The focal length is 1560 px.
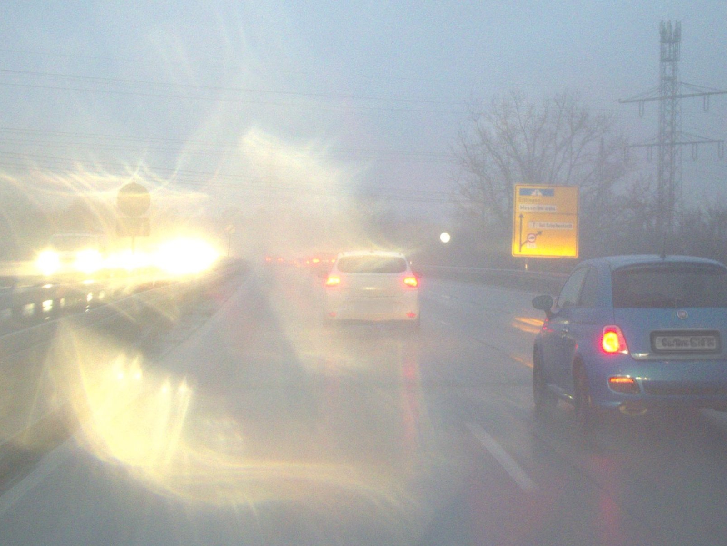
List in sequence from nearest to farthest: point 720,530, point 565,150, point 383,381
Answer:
point 720,530 < point 383,381 < point 565,150

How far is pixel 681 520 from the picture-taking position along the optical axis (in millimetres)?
11564

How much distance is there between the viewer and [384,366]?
2618 cm

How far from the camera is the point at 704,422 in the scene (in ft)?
38.1

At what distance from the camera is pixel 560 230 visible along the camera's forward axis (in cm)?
7091

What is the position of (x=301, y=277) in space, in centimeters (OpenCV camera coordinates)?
(-104, 8, 2616)

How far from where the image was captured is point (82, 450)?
11.7 meters

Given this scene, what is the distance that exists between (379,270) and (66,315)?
7.85 metres

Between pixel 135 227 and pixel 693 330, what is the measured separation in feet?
79.0

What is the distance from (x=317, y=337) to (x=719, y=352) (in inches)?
579

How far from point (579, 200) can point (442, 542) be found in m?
63.7

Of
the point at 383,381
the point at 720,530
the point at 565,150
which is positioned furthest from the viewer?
the point at 565,150

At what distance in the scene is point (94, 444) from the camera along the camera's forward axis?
1192 centimetres

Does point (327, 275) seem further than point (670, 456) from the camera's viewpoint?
Yes

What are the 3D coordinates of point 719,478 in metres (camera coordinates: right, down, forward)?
(2.62, 1.50, 11.52)

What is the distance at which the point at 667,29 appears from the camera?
69637 millimetres

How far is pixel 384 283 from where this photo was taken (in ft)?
85.8

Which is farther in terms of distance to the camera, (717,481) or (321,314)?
(321,314)

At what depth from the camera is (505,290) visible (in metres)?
71.1

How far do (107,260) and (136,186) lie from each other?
59.6 ft

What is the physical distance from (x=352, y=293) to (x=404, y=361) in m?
1.43

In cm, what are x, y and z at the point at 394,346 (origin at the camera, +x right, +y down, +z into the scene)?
(52, 122, 2614)

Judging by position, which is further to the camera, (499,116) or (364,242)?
(499,116)
